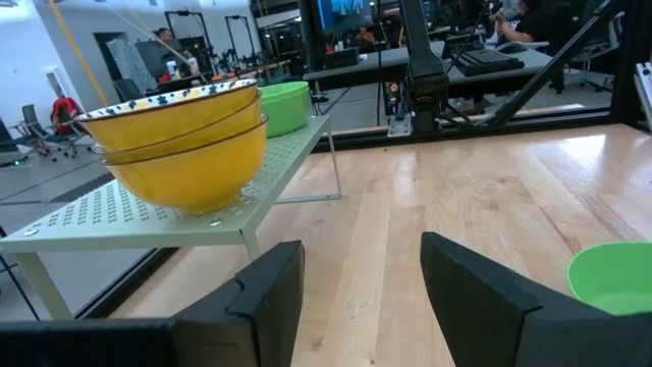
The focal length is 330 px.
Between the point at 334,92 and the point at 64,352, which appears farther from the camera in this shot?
the point at 334,92

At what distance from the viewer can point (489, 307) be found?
6.8 cm

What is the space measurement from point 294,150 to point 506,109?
0.515 m

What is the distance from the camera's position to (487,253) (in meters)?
0.354

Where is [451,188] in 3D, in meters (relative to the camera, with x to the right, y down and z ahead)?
(0.189, 0.002, 0.507)

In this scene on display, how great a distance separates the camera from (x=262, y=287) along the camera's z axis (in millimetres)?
69

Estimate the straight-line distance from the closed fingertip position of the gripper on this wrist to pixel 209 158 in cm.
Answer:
13.1

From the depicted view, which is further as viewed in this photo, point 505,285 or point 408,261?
point 408,261

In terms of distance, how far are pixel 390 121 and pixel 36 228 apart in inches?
27.96

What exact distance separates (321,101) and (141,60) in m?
3.285

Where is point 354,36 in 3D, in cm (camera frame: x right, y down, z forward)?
(9.7, -57.9, 126.4)

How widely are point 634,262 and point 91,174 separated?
4805 millimetres

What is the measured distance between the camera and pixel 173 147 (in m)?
0.192

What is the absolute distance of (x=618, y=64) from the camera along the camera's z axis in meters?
0.593

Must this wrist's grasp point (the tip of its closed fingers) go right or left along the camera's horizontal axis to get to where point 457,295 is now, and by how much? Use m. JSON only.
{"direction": "right", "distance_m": 0.022}

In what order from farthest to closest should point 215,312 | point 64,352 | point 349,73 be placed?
1. point 349,73
2. point 215,312
3. point 64,352

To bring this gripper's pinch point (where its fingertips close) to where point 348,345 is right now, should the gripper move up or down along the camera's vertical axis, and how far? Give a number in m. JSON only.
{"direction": "down", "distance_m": 0.116}

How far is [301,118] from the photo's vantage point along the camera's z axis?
1.430 ft

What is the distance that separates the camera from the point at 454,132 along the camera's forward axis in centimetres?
69.8

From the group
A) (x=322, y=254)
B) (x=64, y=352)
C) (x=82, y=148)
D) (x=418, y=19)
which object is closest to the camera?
(x=64, y=352)

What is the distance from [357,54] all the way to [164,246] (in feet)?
3.506

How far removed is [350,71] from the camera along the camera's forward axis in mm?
1095

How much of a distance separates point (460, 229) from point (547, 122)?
41.4 centimetres

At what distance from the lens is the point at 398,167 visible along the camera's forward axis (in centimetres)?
61.8

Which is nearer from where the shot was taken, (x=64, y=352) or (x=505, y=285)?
(x=64, y=352)

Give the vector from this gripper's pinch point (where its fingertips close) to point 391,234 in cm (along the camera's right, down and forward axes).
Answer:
(7.0, 4.2, 31.1)

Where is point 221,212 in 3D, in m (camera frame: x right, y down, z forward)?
(-0.080, 0.019, 0.245)
